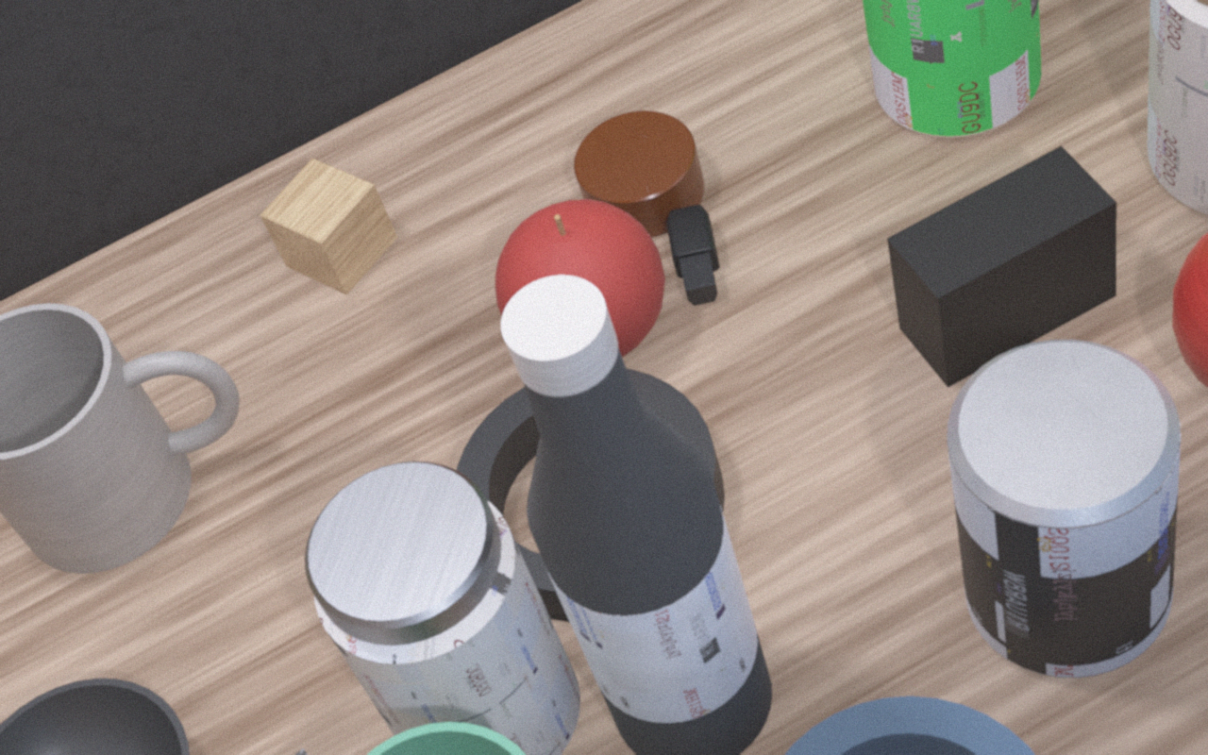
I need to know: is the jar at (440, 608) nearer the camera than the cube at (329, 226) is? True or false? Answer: True.
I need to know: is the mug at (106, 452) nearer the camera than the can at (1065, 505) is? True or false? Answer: False.
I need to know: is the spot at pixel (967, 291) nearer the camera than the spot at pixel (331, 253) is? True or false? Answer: True.
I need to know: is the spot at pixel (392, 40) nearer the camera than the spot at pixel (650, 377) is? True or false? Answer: False.
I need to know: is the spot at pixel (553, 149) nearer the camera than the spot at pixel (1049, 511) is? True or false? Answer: False.
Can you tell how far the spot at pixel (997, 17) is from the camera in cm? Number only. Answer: 80.8
